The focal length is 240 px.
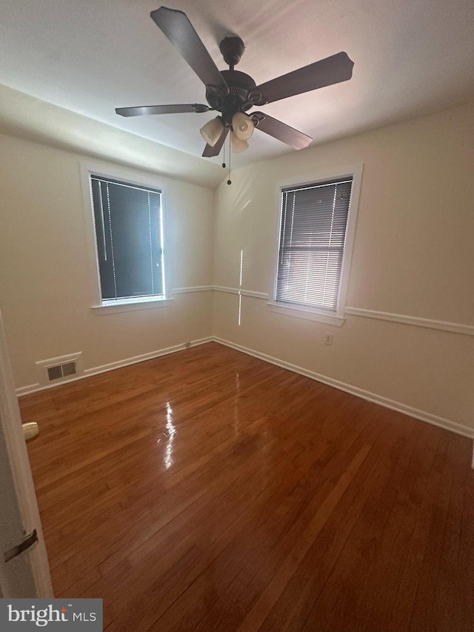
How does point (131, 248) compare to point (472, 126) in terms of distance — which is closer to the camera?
point (472, 126)

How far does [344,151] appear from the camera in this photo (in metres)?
2.42

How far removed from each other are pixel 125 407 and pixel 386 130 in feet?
11.4

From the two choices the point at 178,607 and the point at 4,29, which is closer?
the point at 178,607

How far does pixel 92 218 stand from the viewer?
2.64 m

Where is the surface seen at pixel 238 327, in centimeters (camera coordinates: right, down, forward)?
(3, 17, 376)

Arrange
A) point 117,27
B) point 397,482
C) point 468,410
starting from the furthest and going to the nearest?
point 468,410
point 397,482
point 117,27

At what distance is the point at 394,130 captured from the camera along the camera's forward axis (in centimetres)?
212

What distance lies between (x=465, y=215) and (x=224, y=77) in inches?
78.5

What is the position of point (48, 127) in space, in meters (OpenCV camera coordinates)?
(-1.62, -1.62, 2.09)

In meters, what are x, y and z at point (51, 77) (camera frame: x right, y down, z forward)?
(-1.26, -1.61, 1.64)

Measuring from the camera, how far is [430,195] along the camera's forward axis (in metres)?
2.00

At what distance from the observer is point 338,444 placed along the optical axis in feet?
6.31

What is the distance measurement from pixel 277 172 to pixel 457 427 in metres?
3.15

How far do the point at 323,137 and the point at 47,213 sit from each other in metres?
2.80

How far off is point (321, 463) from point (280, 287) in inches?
79.9

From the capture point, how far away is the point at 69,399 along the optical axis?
2385mm

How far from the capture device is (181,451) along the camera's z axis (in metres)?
1.80

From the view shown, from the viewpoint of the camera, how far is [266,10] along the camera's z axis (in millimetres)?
1188

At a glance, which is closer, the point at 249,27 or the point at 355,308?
the point at 249,27

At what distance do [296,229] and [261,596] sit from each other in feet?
9.78

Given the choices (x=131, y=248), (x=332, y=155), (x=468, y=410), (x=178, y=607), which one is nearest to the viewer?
(x=178, y=607)

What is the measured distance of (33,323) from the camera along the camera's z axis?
2436 mm
